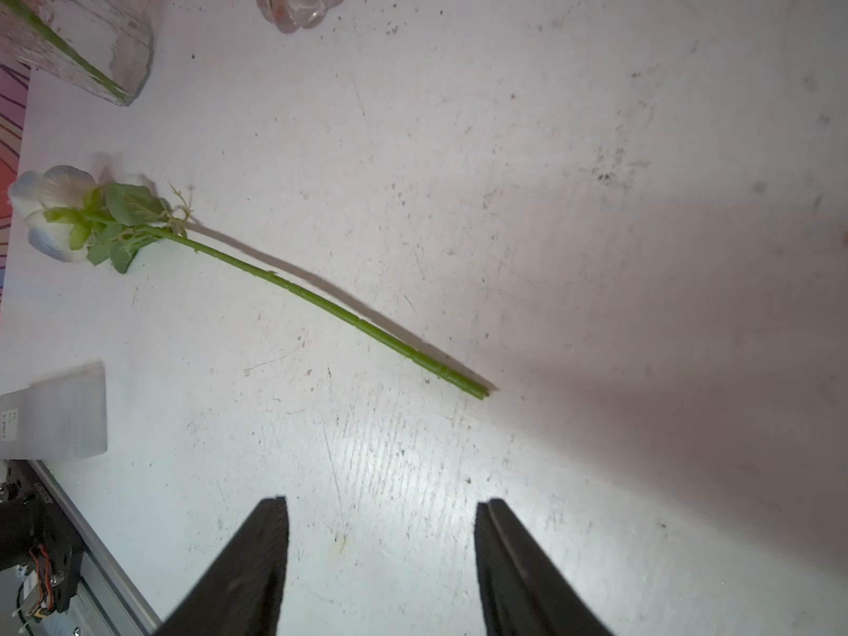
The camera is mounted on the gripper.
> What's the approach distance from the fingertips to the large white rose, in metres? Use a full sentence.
The along-axis distance from the fingertips to the large white rose works out to 0.255 m.
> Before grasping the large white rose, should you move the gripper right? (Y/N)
N.
